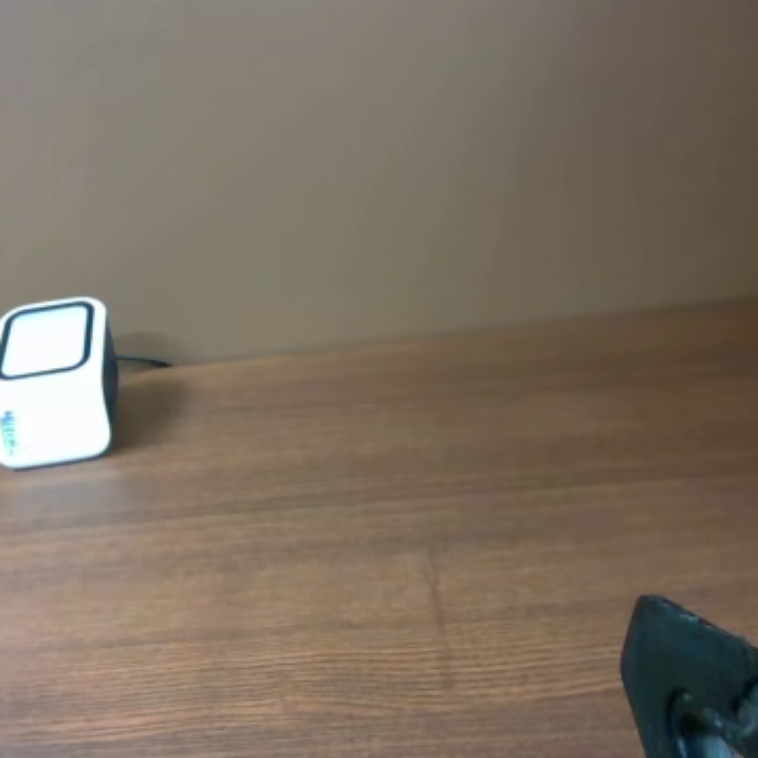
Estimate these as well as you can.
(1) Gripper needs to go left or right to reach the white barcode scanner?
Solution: Left.
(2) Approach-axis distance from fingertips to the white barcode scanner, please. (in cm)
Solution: Approximately 37.4 centimetres.
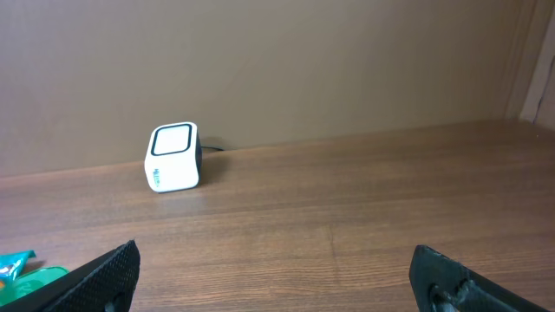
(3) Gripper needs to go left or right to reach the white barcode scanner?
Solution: Left.
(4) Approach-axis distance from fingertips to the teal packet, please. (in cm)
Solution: Approximately 19.6 centimetres.
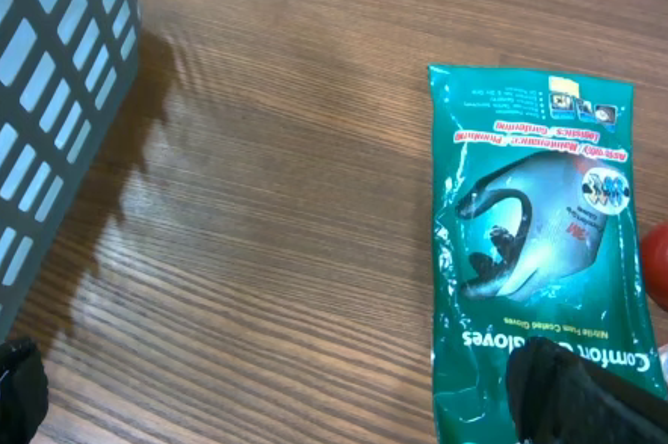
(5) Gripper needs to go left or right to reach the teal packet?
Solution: Right.
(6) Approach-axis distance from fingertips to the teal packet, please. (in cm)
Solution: Approximately 18.5 centimetres.
